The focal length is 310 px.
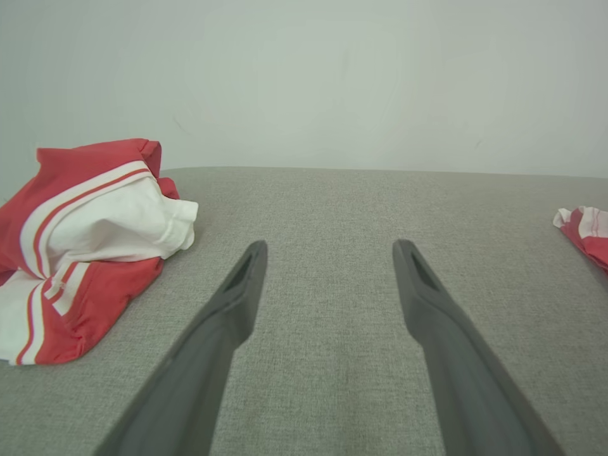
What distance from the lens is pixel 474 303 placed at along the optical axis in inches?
8.72

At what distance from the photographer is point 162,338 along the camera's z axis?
0.216 metres

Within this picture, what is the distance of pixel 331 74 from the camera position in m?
0.561

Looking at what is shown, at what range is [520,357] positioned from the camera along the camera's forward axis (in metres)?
0.186

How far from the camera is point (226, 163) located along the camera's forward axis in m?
0.659

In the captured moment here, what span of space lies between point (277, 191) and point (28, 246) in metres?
0.240

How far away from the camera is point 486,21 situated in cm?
49.7

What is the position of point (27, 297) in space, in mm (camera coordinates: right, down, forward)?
(-198, 50, 224)

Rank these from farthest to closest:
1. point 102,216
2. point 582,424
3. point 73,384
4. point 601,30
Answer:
point 601,30 > point 102,216 > point 73,384 > point 582,424

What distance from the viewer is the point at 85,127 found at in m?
0.649

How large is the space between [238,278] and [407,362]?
0.481 ft

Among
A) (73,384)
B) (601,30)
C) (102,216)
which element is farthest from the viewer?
(601,30)

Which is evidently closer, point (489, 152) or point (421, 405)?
point (421, 405)

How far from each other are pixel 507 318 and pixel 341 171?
29.8 centimetres

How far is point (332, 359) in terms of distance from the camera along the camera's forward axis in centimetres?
19.5

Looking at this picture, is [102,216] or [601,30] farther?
[601,30]

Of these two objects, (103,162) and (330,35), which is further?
(330,35)

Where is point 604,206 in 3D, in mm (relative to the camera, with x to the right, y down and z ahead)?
(365, -27, 339)

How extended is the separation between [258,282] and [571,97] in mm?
722

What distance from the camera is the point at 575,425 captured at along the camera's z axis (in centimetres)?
15.2

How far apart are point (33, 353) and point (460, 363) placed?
260mm

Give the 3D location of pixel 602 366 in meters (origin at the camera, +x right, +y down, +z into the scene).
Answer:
(0.195, 0.090, 0.177)

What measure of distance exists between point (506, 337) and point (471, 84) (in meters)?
0.511
